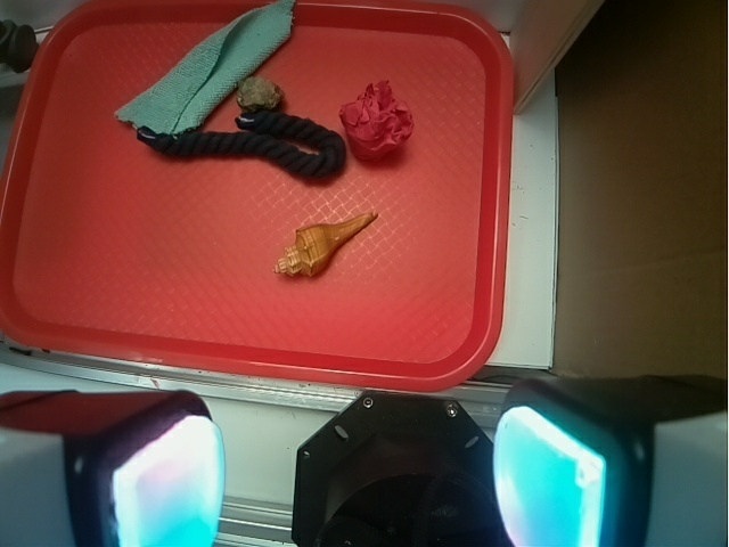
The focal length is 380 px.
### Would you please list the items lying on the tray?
Cloth, rope, rock, crumpled ball and seashell

### What's the distance from my viewpoint to the spot at pixel <689, 238>?
roughly 17.5 centimeters

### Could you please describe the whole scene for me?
Several small objects are laid out on a tray with rounded corners, including a seashell, a piece of dark rope, a folded cloth, a small rock and a crumpled ball. The two glowing fingertips of a gripper appear at the bottom of the view, and there is a brown surface on the right.

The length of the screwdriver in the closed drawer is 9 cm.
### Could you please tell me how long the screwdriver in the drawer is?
9 cm

### How far is the crumpled pink paper near <375, 119> from me, looking through this camera?
roughly 25.9 centimeters

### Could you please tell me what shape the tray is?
Rectangular with rounded corners

### how far away is the teal cloth near <212, 68> from the camera in this shot
roughly 30.4 centimeters

